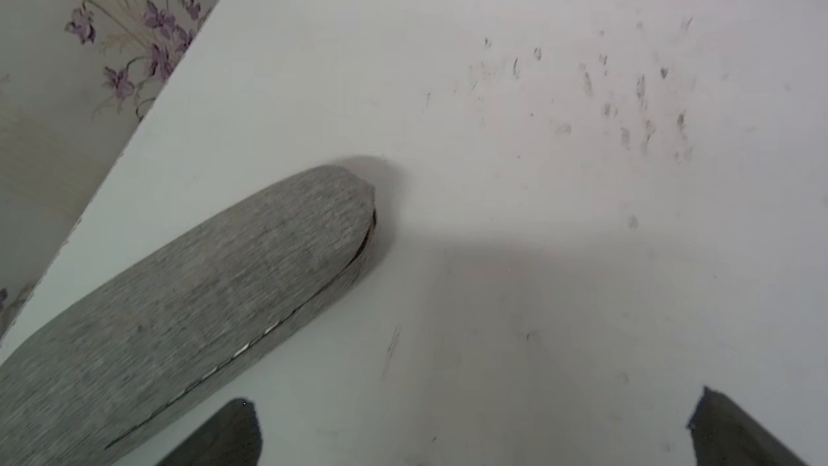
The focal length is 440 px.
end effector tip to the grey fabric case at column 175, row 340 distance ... 13.3 cm.
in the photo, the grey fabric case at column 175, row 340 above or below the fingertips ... Above.
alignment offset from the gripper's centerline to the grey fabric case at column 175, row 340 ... 11.3 cm left, 3.9 cm down.
